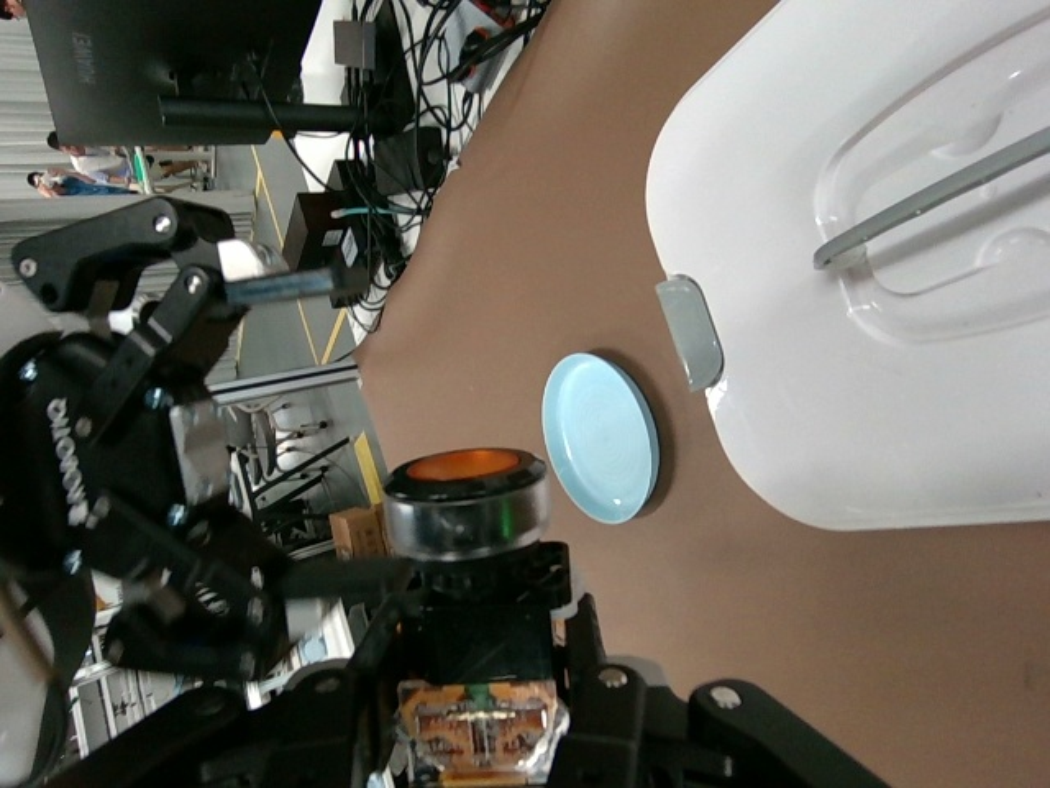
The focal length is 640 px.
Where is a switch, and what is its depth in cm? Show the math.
Position in the image: (470, 493)
Opposite edges: (384, 504), (548, 504)
Apparent size = 548 - 384 = 164 px
True size: about 3.4 cm
Distance = focal length * true size / apparent size = 640 * 3.4 / 164 = 13.3 cm
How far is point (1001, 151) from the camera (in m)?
0.193
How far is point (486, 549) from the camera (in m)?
0.125
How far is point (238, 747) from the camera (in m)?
0.106
